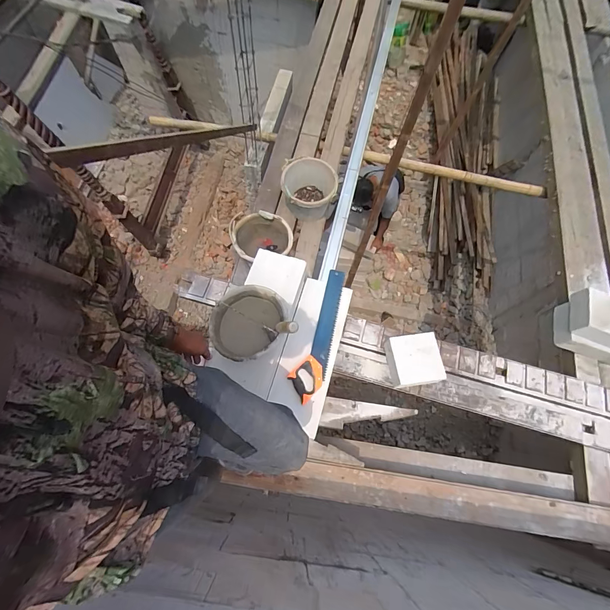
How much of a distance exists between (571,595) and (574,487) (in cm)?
40.3

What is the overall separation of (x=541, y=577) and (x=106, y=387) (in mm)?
2041

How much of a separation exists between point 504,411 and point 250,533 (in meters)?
1.254

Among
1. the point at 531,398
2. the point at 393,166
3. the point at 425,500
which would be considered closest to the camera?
the point at 425,500

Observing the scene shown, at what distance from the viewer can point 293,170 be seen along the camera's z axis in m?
1.791

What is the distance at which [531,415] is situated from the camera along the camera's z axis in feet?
4.776

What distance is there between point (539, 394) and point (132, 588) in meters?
1.661

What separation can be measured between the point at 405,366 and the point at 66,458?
1354mm

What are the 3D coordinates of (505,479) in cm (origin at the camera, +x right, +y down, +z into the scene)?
(89.8, 78.2, 149.4)

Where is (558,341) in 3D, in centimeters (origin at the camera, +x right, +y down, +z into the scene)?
(119.9, 17.2, 157.9)

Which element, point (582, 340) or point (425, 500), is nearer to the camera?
point (425, 500)

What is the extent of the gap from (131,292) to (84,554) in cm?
32.2

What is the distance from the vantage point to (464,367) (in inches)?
60.72

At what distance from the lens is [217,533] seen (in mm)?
1411

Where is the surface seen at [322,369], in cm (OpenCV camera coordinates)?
(6.6, 24.3, 124.9)

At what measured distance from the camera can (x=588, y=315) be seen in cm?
149.0

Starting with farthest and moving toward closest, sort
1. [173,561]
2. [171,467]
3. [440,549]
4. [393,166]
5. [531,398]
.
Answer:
[393,166]
[440,549]
[531,398]
[173,561]
[171,467]

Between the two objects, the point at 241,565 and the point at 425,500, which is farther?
the point at 425,500

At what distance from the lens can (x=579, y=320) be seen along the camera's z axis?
150.6cm

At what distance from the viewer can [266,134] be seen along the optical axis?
213.7 centimetres

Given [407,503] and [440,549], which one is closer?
[407,503]

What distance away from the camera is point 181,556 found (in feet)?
3.635

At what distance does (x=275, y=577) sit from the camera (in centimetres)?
104.6
